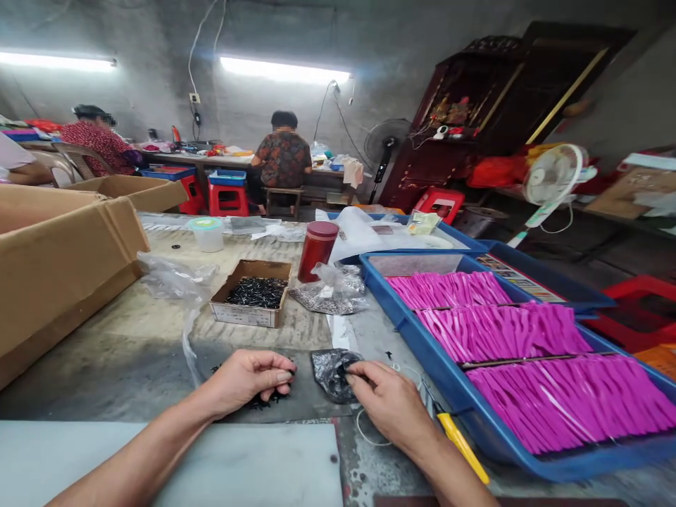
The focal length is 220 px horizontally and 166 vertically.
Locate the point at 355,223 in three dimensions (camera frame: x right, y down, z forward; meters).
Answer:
(0.050, -0.123, 0.694)

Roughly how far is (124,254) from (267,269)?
10.44 inches

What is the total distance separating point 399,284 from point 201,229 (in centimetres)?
48.4

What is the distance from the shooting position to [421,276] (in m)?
0.495

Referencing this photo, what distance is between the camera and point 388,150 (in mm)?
2204

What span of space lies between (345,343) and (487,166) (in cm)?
237.6

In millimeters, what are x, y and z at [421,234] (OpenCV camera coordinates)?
(288, -89, 850)

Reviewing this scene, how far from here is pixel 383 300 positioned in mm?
473

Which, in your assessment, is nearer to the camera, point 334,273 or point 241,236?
point 334,273

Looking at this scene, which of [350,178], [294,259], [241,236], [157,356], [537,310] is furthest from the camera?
[350,178]

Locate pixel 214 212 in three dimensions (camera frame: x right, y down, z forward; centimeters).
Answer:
(-115.9, -52.0, 190.9)

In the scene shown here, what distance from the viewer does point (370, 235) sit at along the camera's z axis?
63.4 cm

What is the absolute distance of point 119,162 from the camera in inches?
61.47

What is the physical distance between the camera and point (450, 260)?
63.5 centimetres

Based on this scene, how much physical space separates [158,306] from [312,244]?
0.337 metres

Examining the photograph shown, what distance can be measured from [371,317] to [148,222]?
792mm

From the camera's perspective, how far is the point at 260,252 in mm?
600

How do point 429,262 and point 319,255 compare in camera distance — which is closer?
point 319,255

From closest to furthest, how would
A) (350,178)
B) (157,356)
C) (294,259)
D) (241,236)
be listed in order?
(157,356), (294,259), (241,236), (350,178)

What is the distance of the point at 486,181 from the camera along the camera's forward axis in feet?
7.110

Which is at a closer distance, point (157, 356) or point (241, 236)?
point (157, 356)

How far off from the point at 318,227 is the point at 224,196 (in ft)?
7.940

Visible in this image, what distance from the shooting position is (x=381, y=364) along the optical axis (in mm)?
295
